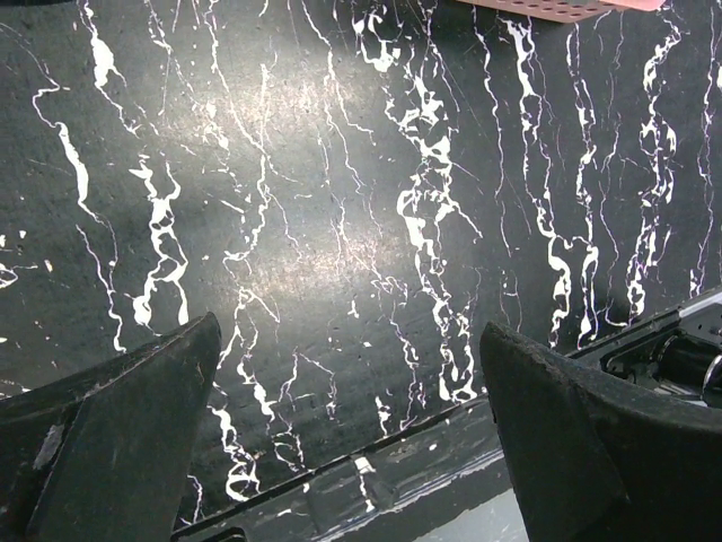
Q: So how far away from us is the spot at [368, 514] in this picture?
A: ~42.0 centimeters
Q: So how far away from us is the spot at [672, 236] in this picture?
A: ~48.8 centimeters
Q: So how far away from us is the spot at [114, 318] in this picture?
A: ~30.5 centimeters
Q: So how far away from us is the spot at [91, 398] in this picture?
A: ~7.9 centimeters
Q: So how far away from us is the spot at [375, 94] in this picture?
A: ~33.6 centimeters
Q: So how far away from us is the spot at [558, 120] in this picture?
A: ~40.0 centimeters
